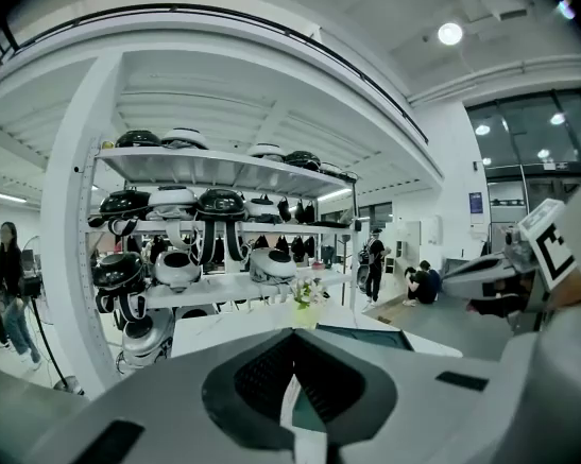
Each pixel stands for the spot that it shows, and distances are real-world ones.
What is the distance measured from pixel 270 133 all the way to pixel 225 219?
5.523 ft

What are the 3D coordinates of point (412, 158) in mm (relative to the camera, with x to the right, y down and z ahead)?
(1998, -1249, 2179)

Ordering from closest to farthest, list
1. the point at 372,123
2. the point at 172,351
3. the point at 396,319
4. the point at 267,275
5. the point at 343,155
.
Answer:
the point at 172,351 < the point at 267,275 < the point at 372,123 < the point at 396,319 < the point at 343,155

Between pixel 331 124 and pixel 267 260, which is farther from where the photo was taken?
pixel 331 124

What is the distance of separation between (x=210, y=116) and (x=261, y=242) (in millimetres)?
1760

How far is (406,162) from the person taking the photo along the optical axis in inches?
93.83

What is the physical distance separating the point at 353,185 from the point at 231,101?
166.2 cm

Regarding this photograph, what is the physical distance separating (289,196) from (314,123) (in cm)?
116.6

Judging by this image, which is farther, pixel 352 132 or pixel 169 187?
pixel 352 132

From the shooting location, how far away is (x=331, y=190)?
1.602 metres

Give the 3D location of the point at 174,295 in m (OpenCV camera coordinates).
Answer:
(-0.667, 0.355, 0.762)

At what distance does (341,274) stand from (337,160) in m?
2.446

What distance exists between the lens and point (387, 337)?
0.333 metres

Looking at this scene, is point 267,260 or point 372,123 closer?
point 267,260

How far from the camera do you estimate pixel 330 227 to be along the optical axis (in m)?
1.302

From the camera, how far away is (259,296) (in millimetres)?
1008

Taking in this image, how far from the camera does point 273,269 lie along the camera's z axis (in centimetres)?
111.4

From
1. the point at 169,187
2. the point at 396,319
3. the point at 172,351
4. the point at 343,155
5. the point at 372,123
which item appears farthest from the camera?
the point at 343,155

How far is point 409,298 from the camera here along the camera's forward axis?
2.548 metres

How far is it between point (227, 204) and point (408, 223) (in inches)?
166.67

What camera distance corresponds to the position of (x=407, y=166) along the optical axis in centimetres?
249.0

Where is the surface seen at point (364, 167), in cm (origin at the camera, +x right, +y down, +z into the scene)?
(147.8, -131.9, 296.9)

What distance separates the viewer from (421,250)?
321.2 cm
